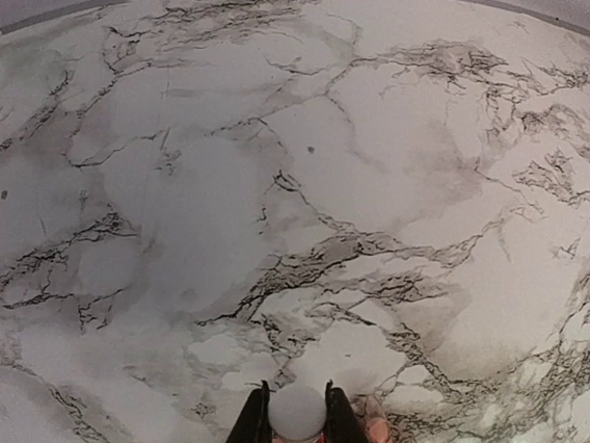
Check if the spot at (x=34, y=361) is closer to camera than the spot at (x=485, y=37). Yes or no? yes
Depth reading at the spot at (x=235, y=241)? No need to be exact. 166 mm
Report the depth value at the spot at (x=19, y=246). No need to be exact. 150 mm
